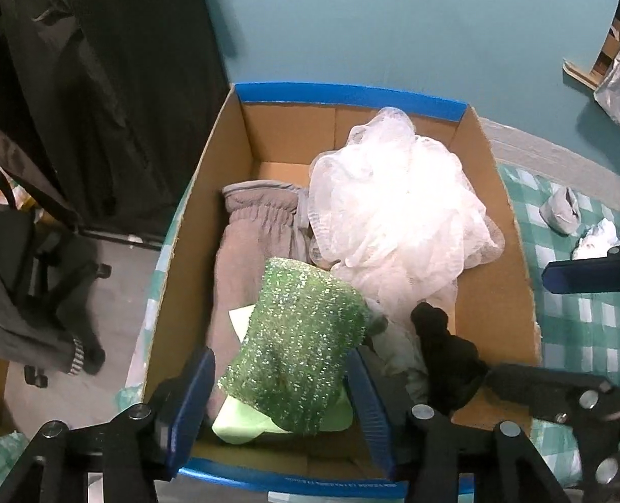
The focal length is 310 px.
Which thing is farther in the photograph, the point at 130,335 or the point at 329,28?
the point at 130,335

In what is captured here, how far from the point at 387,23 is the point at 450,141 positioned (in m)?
0.597

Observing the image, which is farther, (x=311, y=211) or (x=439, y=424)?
(x=311, y=211)

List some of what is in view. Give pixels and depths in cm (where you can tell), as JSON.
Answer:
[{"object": "grey cloth", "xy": [256, 233], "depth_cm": 23.1}, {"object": "black sock", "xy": [443, 345], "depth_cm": 19.4}, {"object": "white mesh bath pouf", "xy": [397, 202]}, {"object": "cardboard box", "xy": [199, 191], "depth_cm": 20.6}, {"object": "green sparkly sponge", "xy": [300, 340], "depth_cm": 18.5}]

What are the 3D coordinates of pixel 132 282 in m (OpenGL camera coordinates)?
(-0.665, -0.113, -1.033)

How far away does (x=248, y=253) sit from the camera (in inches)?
8.90

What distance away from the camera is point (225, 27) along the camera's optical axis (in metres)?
0.697

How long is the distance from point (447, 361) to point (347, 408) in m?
0.080

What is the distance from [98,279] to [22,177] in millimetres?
525

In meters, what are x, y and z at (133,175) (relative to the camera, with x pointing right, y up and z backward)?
(-0.406, 0.185, -0.626)

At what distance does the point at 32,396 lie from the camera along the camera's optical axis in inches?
30.85

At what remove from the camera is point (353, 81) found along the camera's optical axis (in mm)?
831

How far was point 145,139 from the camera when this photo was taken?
0.560 meters

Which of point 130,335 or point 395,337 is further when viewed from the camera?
point 130,335

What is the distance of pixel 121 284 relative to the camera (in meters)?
1.027

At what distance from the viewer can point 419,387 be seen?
194mm

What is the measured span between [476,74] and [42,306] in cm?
163.7

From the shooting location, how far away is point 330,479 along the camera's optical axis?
130 mm
